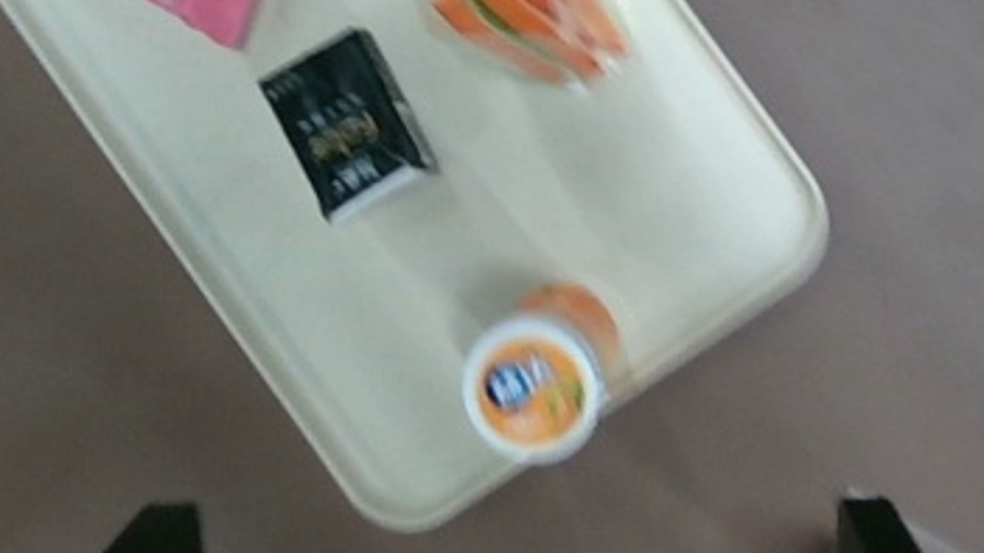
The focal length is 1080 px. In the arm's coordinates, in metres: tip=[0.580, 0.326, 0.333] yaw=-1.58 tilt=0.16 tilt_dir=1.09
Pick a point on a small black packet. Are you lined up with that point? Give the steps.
Small black packet: pixel (340, 108)
Spot straight below the gripper: (692, 214)
Gap right in the picture ≈ -0.153 m
Gap up in the picture ≈ 0.052 m
Picture right, in the arm's axes = (cos(yaw), sin(yaw)) = (cos(-1.58), sin(-1.58)) = (-0.009, -1.000)
Picture up, in the arm's axes = (-sin(yaw), cos(yaw)) = (1.000, -0.009)
Move = gap right · picture right + gap up · picture up = -0.153 · (-0.009, -1.000) + 0.052 · (1.000, -0.009) = (0.053, 0.153) m
Goal = tip + move = (0.580, 0.326) + (0.053, 0.153) = (0.633, 0.479) m
Length of the move = √(0.053² + 0.153²) = 0.162 m
Lined up (within 0.02 m)? 0.162 ≥ 0.02, so no
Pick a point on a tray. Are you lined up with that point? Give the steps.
Tray: pixel (651, 186)
Spot straight below the gripper: (692, 214)
Gap right in the picture ≈ -0.018 m
Gap up in the picture ≈ 0.013 m
Picture right, in the arm's axes = (cos(yaw), sin(yaw)) = (cos(-1.58), sin(-1.58)) = (-0.009, -1.000)
Picture up, in the arm's axes = (-sin(yaw), cos(yaw)) = (1.000, -0.009)
Move = gap right · picture right + gap up · picture up = -0.018 · (-0.009, -1.000) + 0.013 · (1.000, -0.009) = (0.013, 0.018) m
Goal = tip + move = (0.580, 0.326) + (0.013, 0.018) = (0.593, 0.344) m
Length of the move = √(0.013² + 0.018²) = 0.022 m
Lined up (within 0.02 m)? 0.022 ≥ 0.02, so no
